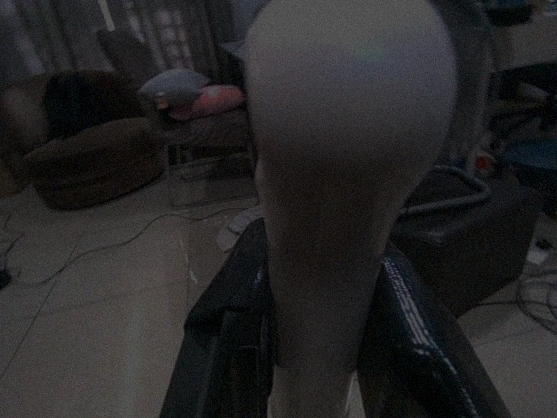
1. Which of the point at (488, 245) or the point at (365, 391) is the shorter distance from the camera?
The point at (365, 391).
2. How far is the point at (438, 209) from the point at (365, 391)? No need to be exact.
83 cm.
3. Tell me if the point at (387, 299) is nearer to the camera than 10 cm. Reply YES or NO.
YES.
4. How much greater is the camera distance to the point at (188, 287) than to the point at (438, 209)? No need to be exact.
27 cm.
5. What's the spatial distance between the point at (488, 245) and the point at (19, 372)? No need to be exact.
122 cm.
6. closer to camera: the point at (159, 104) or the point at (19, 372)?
The point at (19, 372).
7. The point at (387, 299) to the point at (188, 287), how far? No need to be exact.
110 cm.
